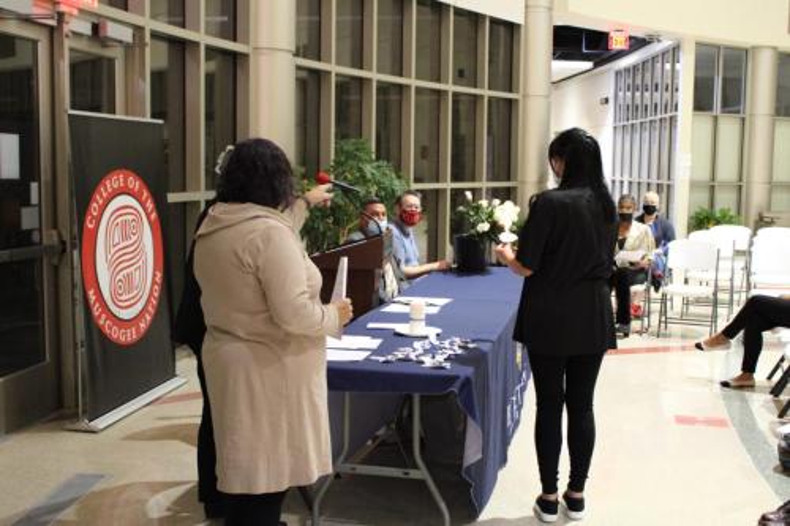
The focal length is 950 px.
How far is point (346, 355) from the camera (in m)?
3.766
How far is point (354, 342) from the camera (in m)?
4.006
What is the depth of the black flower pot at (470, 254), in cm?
635.9
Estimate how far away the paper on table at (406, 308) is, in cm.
491.0
